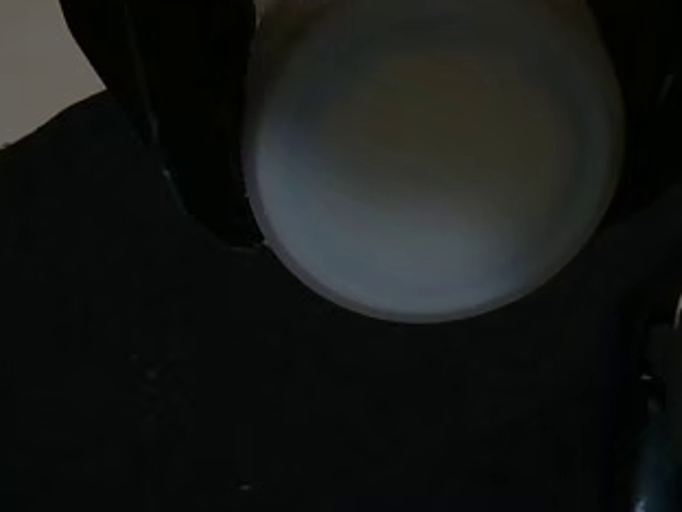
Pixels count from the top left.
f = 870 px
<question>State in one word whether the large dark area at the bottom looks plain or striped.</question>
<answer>Plain</answer>
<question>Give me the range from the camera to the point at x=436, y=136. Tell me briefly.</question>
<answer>Estimated at 7.8 centimeters.</answer>
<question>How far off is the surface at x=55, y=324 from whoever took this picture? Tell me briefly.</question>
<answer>60.8 centimeters or so.</answer>
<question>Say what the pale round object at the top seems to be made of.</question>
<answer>Possibly translucent plastic or glass</answer>
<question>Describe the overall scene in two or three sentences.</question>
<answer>The photo is very dim, with a pale, round, translucent-looking object at the top, flanked by dark shapes that look like gripper fingers. Below it is a plain, nearly black surface. A lighter patch shows in the upper left corner, and a dark, shiny object is partly visible at the right edge.</answer>
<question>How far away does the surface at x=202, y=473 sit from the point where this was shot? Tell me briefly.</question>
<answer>The surface at x=202, y=473 sits about 55.9 centimeters away.</answer>
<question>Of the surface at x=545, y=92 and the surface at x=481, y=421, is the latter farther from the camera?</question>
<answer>Yes.</answer>
